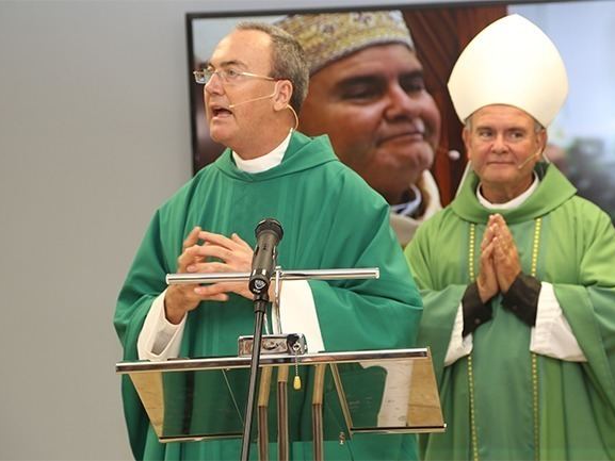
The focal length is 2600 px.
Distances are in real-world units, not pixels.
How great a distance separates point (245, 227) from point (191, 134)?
3.37 meters

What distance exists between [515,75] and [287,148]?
6.32ft

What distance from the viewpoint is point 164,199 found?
40.2ft

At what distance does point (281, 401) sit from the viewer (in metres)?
6.05

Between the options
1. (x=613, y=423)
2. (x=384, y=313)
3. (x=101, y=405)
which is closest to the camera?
(x=384, y=313)

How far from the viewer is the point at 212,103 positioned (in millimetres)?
8766

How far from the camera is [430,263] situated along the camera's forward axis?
34.4 feet

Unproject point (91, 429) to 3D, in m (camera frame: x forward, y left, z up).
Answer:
(12.10, 1.01, -0.93)

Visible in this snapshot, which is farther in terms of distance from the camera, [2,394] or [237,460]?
[2,394]

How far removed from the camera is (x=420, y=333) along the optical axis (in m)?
10.1

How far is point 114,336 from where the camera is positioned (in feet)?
40.0

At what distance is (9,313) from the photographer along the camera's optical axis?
1222cm

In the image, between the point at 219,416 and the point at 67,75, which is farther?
the point at 67,75

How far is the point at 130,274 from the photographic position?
8782 millimetres

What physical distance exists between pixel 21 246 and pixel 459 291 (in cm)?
289

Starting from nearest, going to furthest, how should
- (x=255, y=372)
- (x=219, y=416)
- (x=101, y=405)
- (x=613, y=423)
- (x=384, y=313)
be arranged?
(x=255, y=372), (x=219, y=416), (x=384, y=313), (x=613, y=423), (x=101, y=405)

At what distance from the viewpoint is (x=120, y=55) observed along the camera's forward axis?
12.4m

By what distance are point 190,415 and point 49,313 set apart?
6108 millimetres

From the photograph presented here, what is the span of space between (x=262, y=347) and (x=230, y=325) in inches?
104

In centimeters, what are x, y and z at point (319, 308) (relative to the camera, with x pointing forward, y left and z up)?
(790, -4, -24)

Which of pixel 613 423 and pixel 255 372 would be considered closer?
pixel 255 372

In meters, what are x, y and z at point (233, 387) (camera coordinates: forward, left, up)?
(5.96, 0.17, -0.36)

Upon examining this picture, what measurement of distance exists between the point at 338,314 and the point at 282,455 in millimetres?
1885
